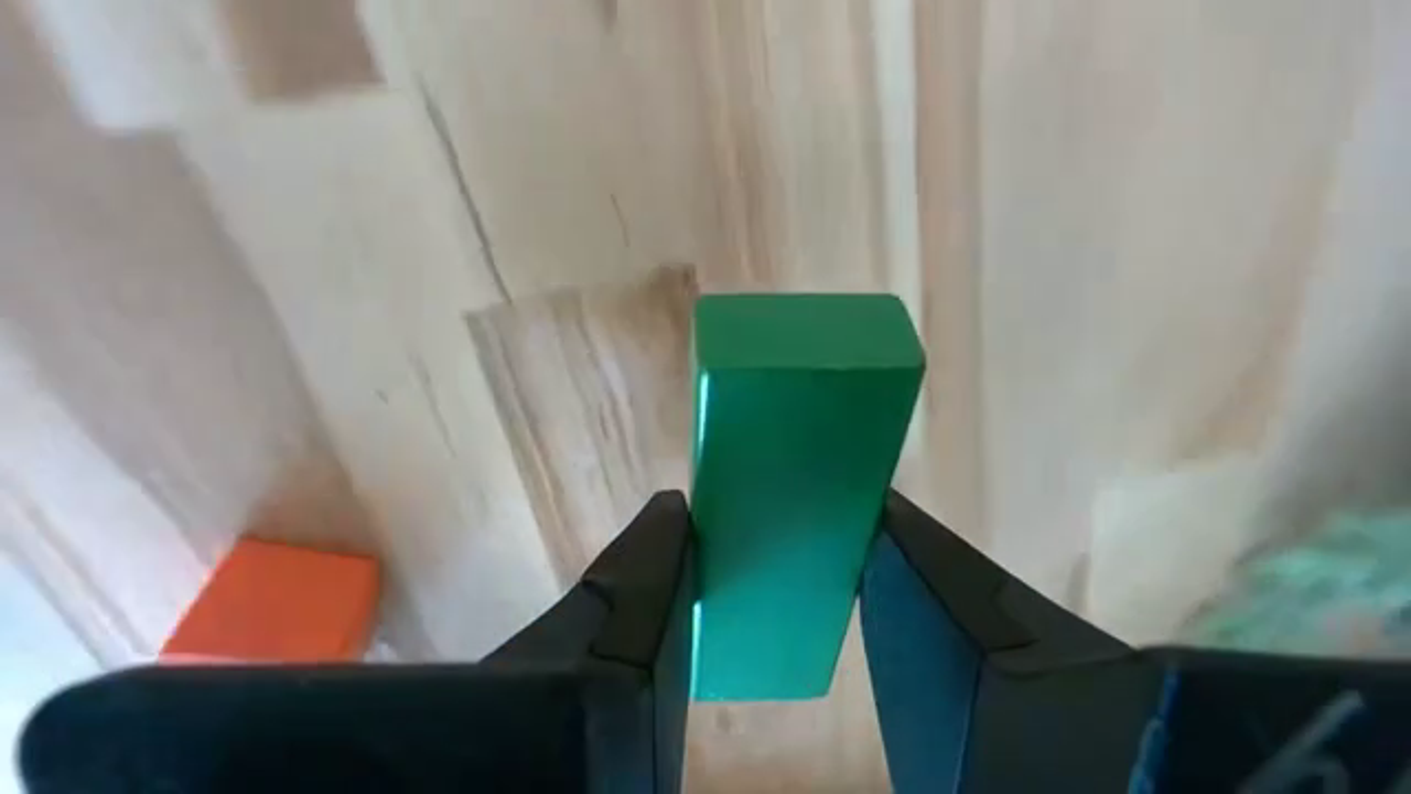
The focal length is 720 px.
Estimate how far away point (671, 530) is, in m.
0.09
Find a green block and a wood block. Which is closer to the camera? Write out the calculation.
Green block: pixel (810, 360), depth ≈ 7.7 cm
Wood block: pixel (287, 603), depth ≈ 13.6 cm
Comparison: 7.7 < 13.6
Closer to the camera: green block
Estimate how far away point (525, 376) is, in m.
0.14
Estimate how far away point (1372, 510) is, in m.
0.20
